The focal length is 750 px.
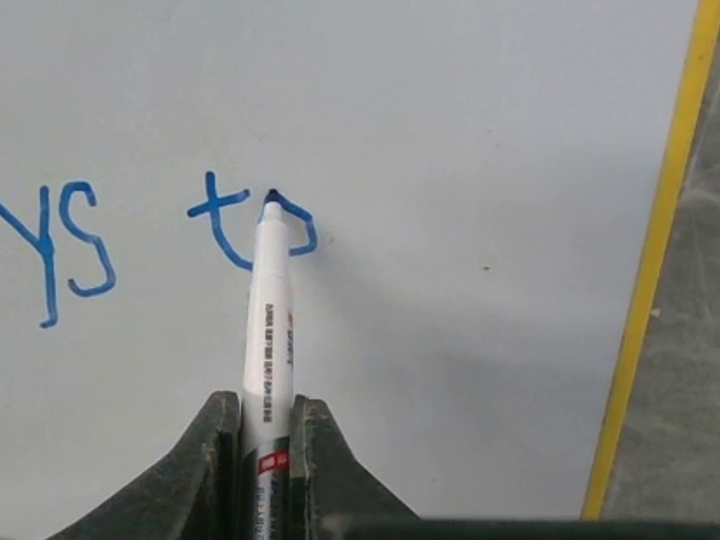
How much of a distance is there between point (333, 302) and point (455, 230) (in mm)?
39

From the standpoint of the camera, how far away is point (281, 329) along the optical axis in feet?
0.494

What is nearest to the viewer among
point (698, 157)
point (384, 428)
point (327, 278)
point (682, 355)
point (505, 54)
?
point (505, 54)

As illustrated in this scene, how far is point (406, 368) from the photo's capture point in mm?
226

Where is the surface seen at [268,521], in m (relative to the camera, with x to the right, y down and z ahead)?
(-0.014, 0.038, 0.112)

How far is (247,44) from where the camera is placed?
0.173 metres

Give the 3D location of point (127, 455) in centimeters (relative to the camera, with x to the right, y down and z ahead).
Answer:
(-7.4, 5.9, 22.9)

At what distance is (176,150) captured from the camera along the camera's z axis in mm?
183

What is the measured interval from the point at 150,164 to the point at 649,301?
5.76 inches

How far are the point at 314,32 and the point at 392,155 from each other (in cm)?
3.6

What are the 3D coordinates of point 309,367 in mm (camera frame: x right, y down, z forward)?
(-15, 29, 221)

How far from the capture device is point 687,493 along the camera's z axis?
35.7 centimetres

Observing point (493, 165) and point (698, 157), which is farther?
point (698, 157)

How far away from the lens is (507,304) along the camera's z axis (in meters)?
0.220

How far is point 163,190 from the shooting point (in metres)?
0.187

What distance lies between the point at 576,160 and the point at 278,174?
7.6 cm

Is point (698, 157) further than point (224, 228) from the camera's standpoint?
Yes

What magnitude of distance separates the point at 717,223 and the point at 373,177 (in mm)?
289

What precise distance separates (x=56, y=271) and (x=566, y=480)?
181mm

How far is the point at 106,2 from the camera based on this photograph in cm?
16.4

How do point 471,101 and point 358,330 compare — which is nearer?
point 471,101

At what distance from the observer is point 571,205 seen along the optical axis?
0.676 feet

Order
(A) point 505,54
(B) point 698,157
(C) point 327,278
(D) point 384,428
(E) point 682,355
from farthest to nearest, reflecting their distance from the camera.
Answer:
(B) point 698,157 > (E) point 682,355 > (D) point 384,428 > (C) point 327,278 > (A) point 505,54
